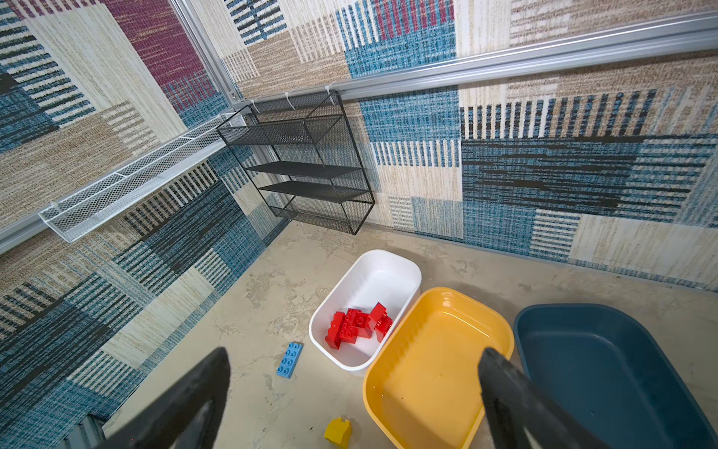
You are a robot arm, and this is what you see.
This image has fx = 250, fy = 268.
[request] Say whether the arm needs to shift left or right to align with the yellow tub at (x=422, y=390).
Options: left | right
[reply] right
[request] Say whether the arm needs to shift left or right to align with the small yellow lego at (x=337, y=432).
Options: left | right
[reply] left
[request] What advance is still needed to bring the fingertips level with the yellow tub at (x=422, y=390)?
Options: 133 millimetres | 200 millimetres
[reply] 200 millimetres
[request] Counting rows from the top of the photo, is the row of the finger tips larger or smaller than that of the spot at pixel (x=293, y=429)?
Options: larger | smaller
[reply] smaller
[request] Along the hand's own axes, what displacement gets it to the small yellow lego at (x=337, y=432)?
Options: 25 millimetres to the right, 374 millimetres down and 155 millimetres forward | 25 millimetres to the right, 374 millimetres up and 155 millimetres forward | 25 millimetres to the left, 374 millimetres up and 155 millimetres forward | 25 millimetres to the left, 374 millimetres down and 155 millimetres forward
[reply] 25 millimetres to the left, 374 millimetres down and 155 millimetres forward
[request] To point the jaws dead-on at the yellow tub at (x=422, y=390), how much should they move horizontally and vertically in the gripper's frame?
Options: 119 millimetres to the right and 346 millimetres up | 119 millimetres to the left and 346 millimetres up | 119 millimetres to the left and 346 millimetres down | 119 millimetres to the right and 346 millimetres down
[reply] 119 millimetres to the right and 346 millimetres down
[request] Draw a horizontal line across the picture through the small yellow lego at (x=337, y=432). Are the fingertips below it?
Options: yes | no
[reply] no
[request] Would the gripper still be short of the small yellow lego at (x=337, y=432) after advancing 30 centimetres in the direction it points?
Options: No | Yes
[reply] No
